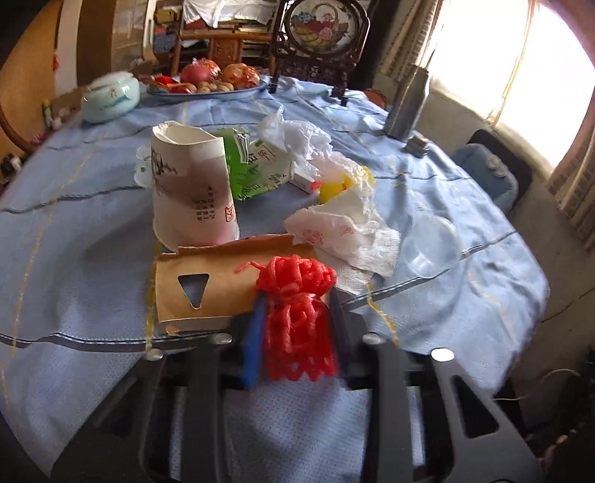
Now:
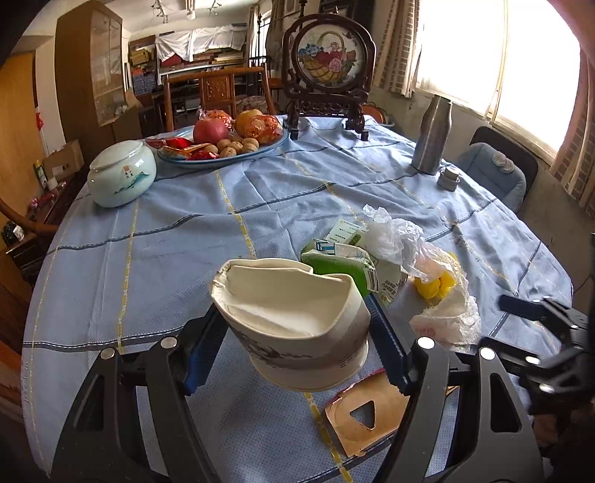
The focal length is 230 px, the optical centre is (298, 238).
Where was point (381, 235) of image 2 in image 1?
[269, 120]
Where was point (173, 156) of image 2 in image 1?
[156, 89]
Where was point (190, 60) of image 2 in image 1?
[215, 26]
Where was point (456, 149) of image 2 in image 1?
[452, 146]
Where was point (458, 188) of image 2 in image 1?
[426, 157]
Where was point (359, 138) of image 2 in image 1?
[338, 103]
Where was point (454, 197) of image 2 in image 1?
[418, 162]
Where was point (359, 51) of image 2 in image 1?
[352, 24]
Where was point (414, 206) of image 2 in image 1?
[361, 151]
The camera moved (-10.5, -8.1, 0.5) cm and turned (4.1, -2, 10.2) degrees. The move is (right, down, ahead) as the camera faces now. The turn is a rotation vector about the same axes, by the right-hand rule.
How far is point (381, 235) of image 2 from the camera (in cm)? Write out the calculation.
Same point in image 1: (269, 120)
Lens distortion: too large to triangulate
Estimated depth ≈ 18.2 cm
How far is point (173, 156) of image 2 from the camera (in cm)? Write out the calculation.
Same point in image 1: (156, 89)
Lens distortion: too large to triangulate
Estimated depth ≈ 37.8 cm
